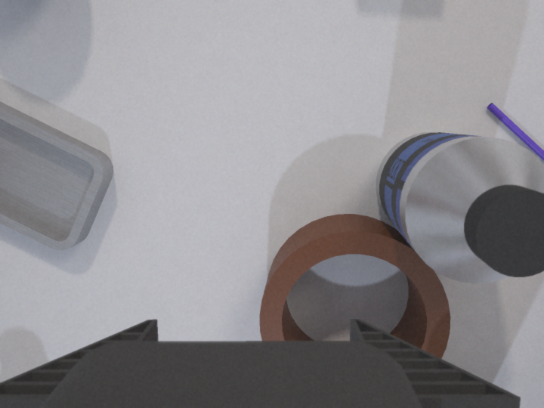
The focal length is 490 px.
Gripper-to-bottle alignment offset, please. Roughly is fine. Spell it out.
right by three inches / up by two inches
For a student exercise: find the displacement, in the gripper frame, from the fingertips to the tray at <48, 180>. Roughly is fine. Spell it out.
left by five inches / up by one inch / forward by six inches
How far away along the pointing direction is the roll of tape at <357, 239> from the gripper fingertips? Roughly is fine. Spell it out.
three inches
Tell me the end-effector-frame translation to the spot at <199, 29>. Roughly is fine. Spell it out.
left by two inches / up by five inches / forward by six inches
